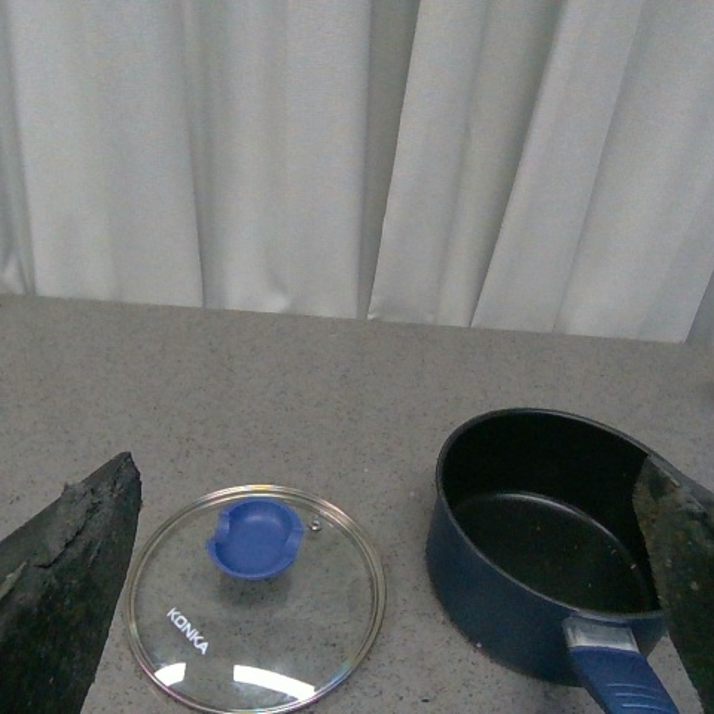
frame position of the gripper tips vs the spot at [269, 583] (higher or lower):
higher
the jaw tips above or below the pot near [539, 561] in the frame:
above
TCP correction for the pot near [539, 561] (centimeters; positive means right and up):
[+14.1, -26.6]
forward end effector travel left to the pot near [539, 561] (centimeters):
21.8
